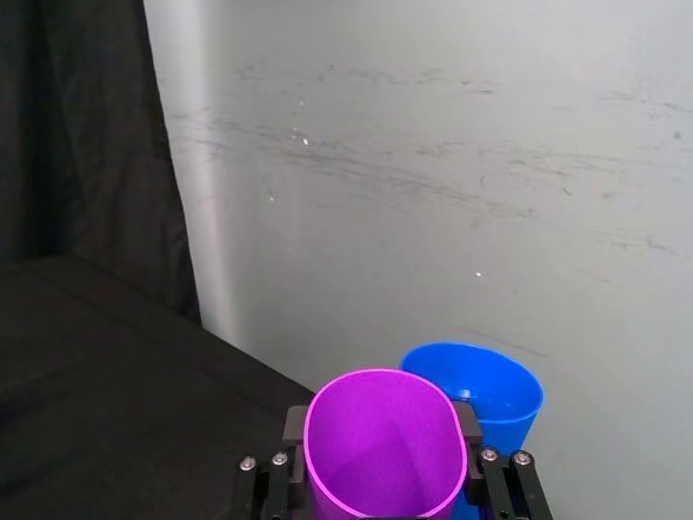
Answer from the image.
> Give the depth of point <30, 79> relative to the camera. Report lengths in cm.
67.2 cm.
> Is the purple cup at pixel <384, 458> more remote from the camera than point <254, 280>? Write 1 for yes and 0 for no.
0
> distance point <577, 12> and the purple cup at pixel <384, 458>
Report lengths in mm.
505 mm.
